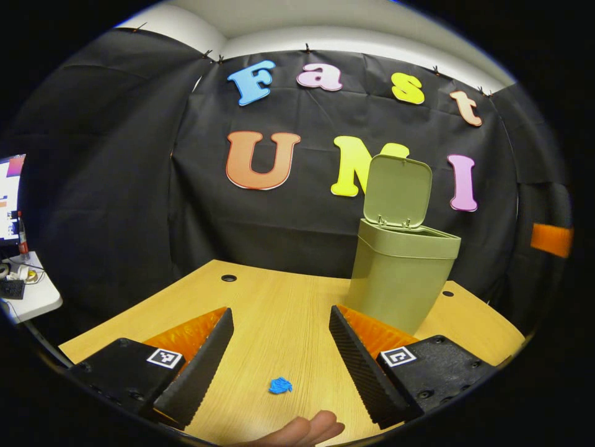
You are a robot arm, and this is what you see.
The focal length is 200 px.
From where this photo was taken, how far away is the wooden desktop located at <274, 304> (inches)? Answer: ~18.8 in
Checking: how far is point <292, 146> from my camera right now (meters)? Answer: ~0.730 m
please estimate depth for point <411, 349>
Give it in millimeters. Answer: ~64 mm
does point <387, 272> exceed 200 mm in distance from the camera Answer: yep
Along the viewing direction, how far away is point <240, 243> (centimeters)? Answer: ~76.0 cm
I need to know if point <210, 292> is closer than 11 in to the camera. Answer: nope
